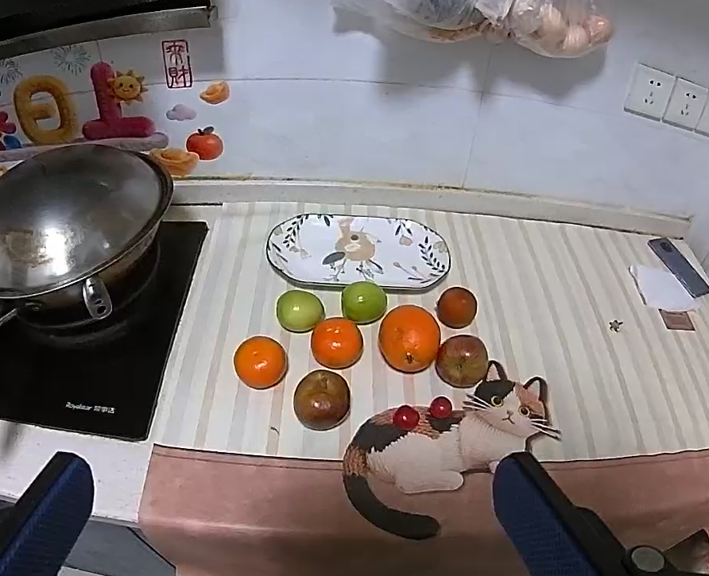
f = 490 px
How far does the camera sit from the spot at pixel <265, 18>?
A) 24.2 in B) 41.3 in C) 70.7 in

A

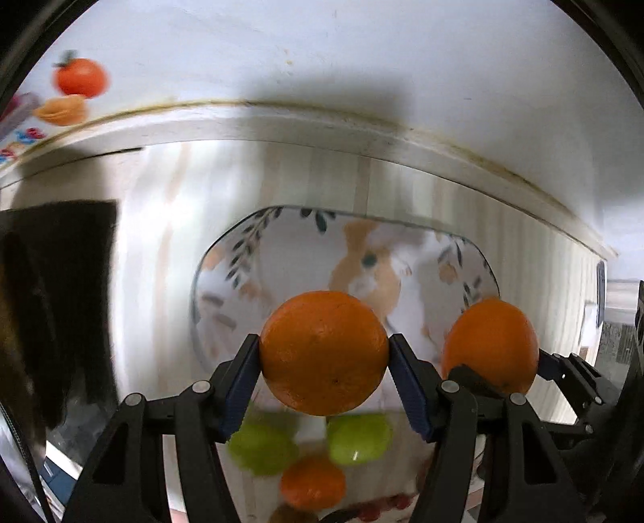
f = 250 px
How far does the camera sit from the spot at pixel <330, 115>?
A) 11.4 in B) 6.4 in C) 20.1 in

B

